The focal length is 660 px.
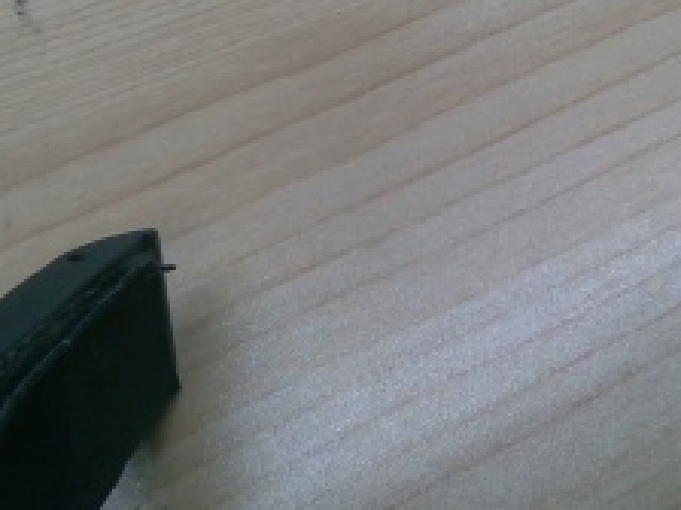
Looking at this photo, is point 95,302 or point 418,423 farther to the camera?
point 418,423

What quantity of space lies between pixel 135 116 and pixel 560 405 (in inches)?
3.46

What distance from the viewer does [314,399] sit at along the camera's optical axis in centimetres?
9.8

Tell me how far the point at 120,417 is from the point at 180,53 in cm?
7.5

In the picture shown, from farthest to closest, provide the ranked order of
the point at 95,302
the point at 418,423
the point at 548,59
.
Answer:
the point at 548,59
the point at 418,423
the point at 95,302

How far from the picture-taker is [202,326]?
10.5cm

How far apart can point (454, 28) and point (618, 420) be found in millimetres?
76

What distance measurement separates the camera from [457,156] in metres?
0.111

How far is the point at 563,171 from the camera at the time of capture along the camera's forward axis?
107 millimetres

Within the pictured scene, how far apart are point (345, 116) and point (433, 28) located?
26 millimetres

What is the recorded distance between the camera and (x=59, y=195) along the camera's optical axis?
0.387ft

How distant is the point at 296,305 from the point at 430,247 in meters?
0.023

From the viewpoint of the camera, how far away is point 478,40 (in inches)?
4.71

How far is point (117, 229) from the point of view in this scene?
114 millimetres

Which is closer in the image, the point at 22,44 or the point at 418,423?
the point at 418,423

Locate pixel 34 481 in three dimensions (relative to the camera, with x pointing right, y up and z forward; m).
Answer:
(-0.028, -0.021, 0.066)

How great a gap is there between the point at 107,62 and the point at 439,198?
69 millimetres

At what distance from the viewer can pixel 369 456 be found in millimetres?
94

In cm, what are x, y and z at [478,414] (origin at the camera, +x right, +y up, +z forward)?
(2.0, -2.3, 9.4)

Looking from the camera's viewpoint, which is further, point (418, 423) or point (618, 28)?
point (618, 28)

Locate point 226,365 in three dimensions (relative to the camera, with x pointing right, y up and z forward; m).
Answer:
(-0.017, -0.016, 0.102)

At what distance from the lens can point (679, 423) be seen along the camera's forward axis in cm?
9.0

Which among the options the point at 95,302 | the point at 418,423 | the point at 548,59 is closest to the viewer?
the point at 95,302
